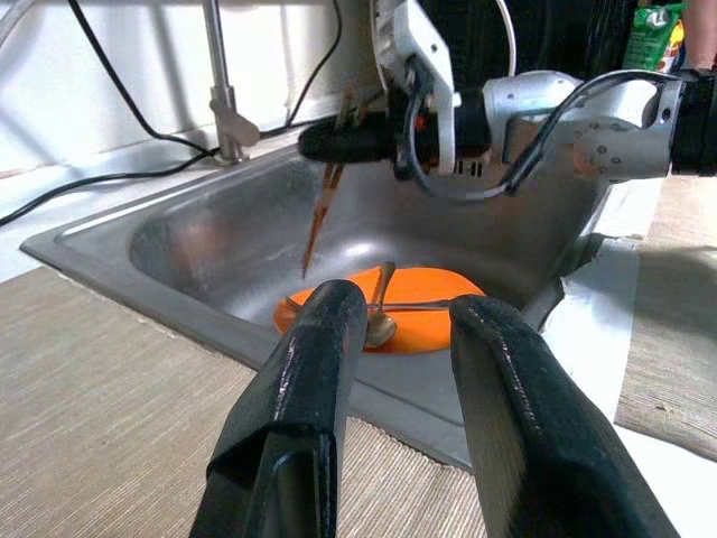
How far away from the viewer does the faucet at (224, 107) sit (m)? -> approx. 0.493 m
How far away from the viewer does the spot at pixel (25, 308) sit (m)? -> approx. 0.293 m
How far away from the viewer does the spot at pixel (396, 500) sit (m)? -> approx. 0.169 m
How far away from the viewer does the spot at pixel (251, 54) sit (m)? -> approx. 0.611 m
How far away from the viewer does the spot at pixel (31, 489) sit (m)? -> approx. 0.178 m
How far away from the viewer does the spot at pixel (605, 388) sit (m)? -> approx. 0.214 m
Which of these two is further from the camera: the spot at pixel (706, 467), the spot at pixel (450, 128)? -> the spot at pixel (450, 128)
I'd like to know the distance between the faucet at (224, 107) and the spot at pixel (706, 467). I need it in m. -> approx. 0.501 m
